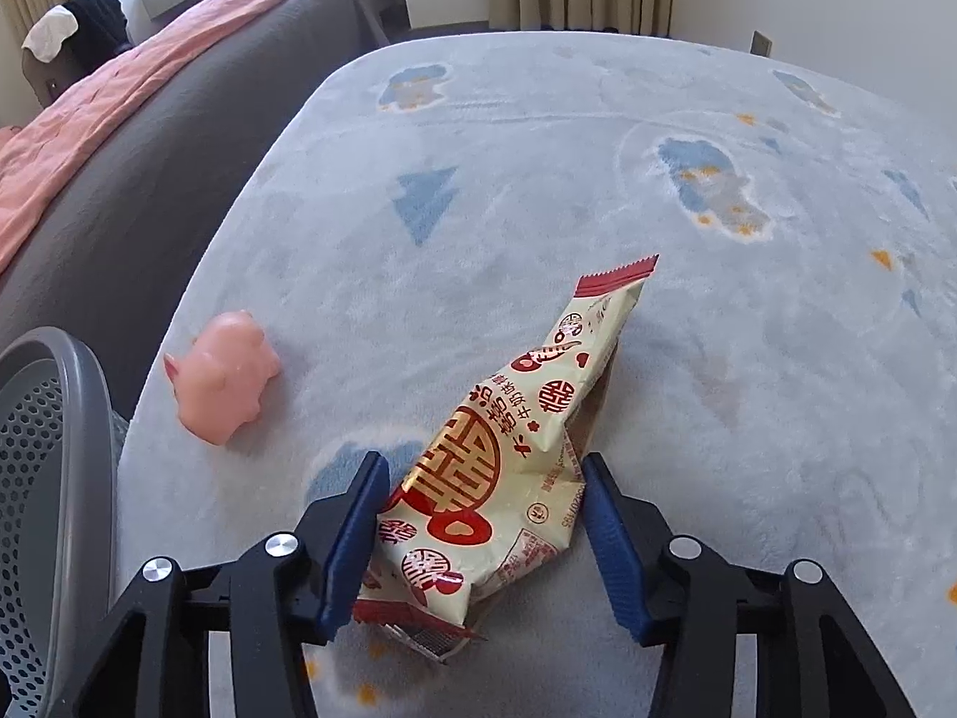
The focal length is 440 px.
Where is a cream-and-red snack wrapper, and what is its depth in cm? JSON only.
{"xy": [484, 506], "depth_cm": 10.8}
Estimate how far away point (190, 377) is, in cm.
12.0
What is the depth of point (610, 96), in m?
0.244
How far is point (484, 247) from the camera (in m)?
0.176
